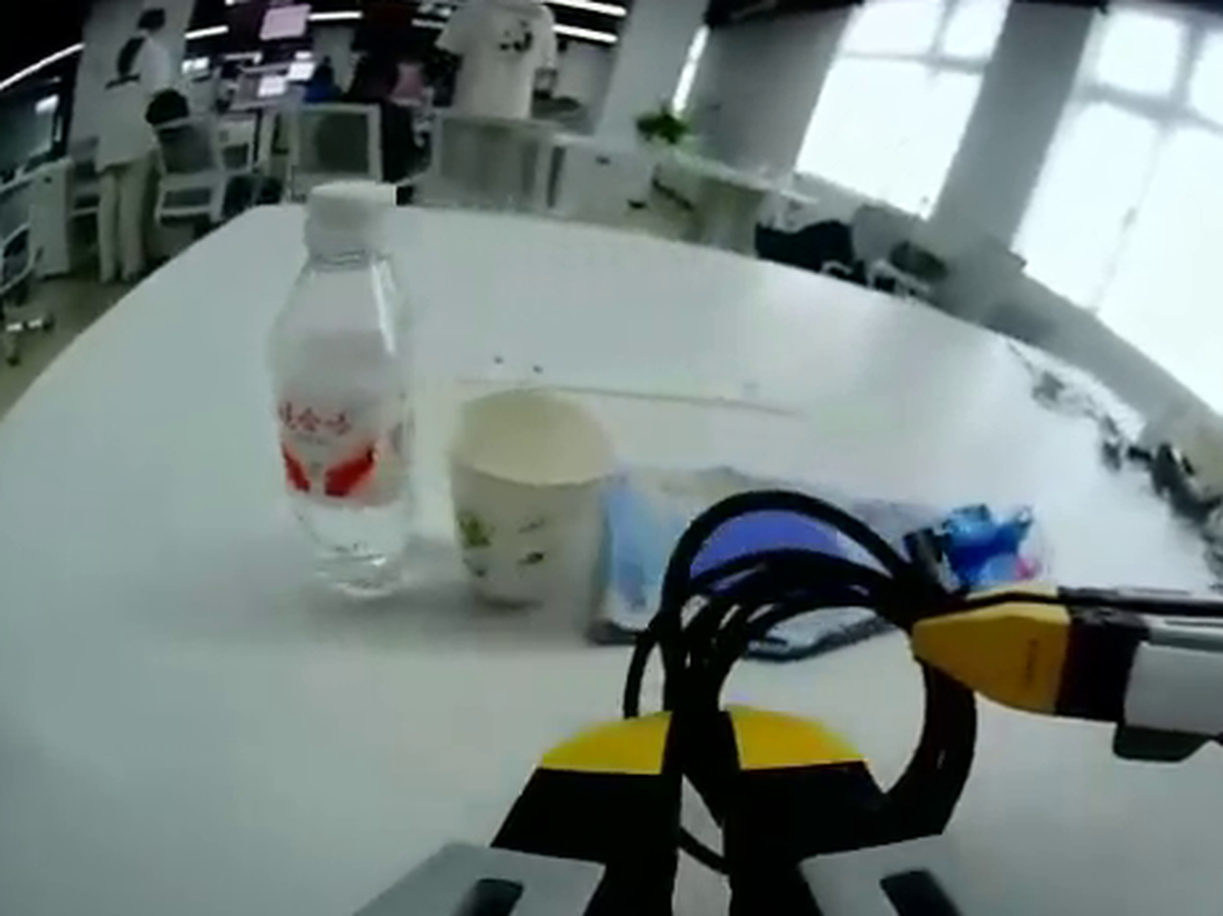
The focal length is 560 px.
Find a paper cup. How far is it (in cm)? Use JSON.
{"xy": [531, 458], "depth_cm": 21.7}
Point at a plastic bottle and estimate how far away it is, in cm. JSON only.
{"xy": [339, 339], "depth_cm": 15.7}
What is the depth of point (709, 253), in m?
0.95
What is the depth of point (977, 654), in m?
0.13
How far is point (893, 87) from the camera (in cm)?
292.3
